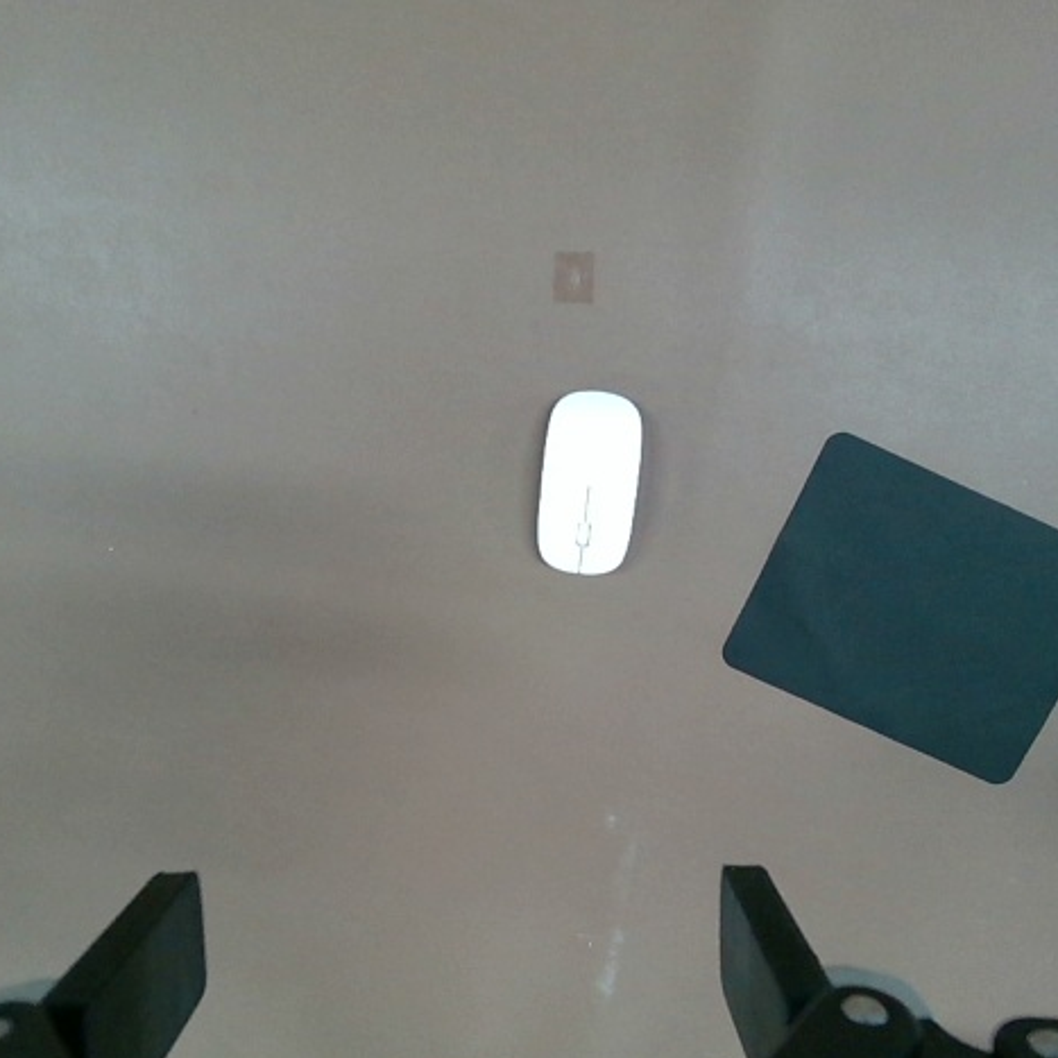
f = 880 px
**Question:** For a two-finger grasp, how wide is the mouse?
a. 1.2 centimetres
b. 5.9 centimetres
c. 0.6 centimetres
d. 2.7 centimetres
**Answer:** b.

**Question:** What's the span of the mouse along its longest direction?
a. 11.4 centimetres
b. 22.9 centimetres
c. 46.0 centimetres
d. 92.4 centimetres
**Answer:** a.

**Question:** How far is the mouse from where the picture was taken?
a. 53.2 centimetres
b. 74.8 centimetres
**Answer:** a.

